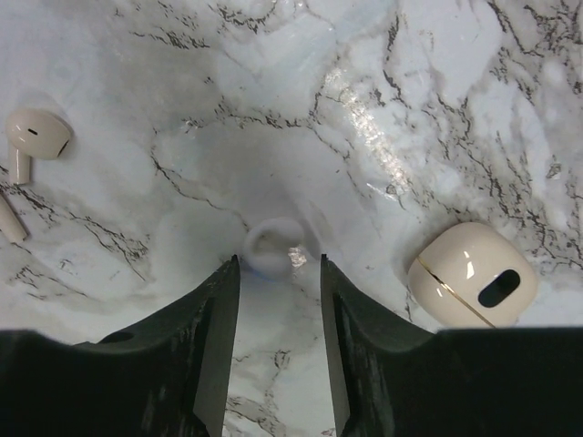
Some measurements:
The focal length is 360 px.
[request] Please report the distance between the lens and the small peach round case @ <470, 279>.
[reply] 142 mm
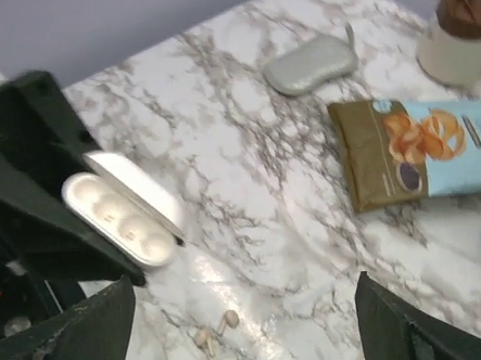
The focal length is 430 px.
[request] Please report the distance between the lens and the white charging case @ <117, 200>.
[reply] 225 mm
